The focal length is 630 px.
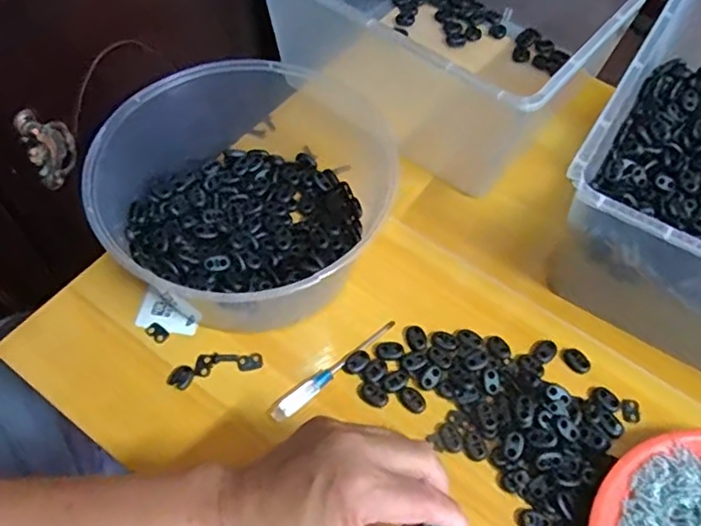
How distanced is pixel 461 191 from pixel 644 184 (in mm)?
161

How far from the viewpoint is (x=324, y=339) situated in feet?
1.624

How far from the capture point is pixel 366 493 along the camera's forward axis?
322mm

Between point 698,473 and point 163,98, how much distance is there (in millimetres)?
491

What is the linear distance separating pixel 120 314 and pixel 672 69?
0.543 m

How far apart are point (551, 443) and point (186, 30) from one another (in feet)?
1.632

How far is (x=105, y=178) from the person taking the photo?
484 mm

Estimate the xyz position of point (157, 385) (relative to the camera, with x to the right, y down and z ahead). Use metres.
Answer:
(-0.146, 0.093, 0.474)

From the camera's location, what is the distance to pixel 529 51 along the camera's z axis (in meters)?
0.699

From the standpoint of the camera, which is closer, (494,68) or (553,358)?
(553,358)

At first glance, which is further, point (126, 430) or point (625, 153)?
point (625, 153)

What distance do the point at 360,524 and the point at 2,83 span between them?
1.395ft

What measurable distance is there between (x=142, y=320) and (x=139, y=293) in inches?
1.00

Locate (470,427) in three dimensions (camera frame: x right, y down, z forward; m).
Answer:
(0.088, 0.122, 0.466)

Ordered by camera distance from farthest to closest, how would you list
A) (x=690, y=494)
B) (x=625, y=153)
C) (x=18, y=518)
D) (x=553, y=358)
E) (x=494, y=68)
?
1. (x=494, y=68)
2. (x=625, y=153)
3. (x=553, y=358)
4. (x=690, y=494)
5. (x=18, y=518)

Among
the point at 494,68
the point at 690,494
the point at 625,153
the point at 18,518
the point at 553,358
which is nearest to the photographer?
the point at 18,518

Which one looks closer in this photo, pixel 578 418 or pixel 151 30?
pixel 578 418

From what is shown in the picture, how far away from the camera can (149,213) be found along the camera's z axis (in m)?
0.518

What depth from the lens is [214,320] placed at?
0.503 meters

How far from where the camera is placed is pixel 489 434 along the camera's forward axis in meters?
0.461

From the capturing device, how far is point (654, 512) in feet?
1.396

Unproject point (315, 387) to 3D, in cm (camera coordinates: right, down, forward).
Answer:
(-2.7, 9.4, 47.5)

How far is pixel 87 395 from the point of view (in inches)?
18.53
